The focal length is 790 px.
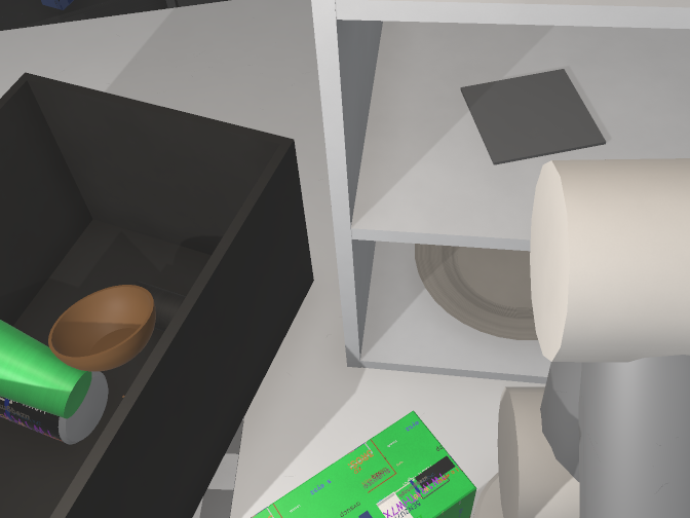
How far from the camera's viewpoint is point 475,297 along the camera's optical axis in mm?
839

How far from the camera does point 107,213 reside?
93.0 centimetres

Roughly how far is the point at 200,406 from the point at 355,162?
24.7 cm

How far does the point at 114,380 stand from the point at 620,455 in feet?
1.809

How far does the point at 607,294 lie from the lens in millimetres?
365

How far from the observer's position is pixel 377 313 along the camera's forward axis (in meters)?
0.841

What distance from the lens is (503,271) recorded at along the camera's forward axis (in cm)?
86.1

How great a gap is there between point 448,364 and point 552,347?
405mm

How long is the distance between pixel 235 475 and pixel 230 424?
0.048 m

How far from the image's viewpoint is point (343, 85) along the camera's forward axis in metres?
0.532

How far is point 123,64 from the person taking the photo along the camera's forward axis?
1.139 meters

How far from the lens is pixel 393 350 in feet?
2.667

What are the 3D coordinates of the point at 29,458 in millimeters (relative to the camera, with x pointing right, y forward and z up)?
(-312, 770, -197)

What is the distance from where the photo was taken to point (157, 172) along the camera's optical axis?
820 millimetres

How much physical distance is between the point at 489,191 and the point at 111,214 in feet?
1.581

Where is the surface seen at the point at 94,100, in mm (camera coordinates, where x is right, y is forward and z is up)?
(-244, 764, 155)

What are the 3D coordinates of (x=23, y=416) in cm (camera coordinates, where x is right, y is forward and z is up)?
(-30.6, 74.0, -15.0)

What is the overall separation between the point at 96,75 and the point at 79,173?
0.989 ft
